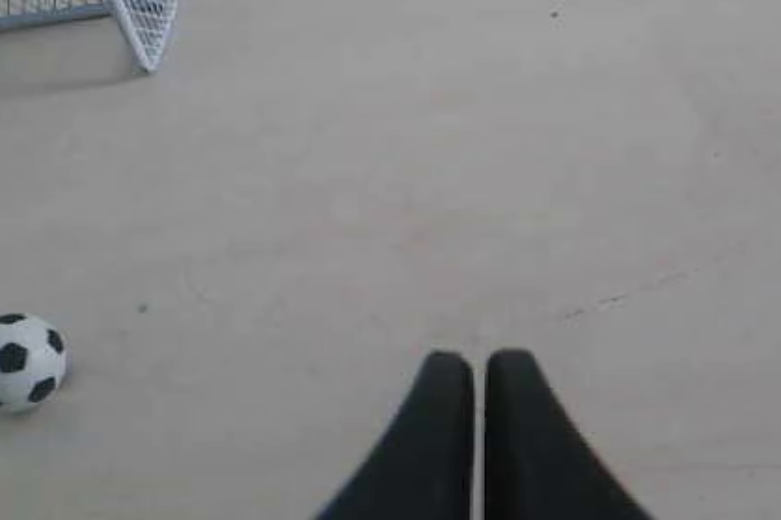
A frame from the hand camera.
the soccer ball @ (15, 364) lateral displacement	6.4 in left
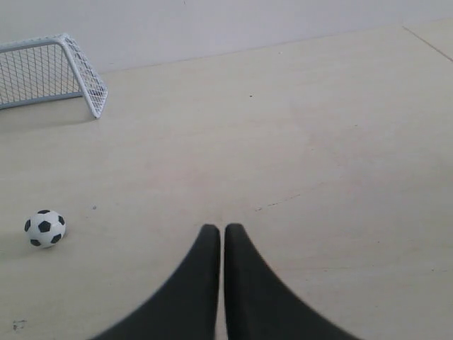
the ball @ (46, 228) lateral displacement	6.4 in left
